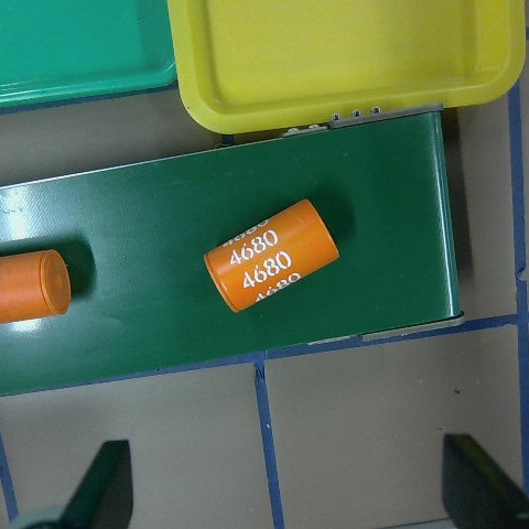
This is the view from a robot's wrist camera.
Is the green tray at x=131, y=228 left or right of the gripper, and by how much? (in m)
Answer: Left 0.094 m
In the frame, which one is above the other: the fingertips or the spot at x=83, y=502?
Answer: The fingertips
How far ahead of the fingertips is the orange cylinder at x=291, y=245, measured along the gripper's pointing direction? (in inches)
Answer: 7.3 in
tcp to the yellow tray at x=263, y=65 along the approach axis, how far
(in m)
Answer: 0.276 m
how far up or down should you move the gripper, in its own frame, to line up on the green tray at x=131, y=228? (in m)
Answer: Up 0.060 m
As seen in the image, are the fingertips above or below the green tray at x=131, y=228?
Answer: Below
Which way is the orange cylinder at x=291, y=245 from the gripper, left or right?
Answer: Right
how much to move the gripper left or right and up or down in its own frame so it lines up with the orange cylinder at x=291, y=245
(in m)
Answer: Right 0.018 m, up 0.050 m
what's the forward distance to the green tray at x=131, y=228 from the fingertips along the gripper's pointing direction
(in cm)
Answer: 21.5 cm
